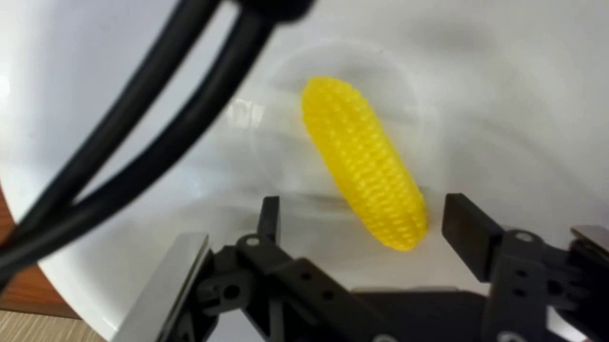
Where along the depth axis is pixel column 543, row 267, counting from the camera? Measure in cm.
Approx. 9.7 centimetres.

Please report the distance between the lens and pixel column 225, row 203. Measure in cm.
Approx. 16.2 centimetres.

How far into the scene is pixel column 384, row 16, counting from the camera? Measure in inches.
Approx. 5.9 inches.

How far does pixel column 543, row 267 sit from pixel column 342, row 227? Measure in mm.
Approx. 90 millimetres.

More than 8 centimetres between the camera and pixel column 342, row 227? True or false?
True.

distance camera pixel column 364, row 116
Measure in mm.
Approx. 153 millimetres.

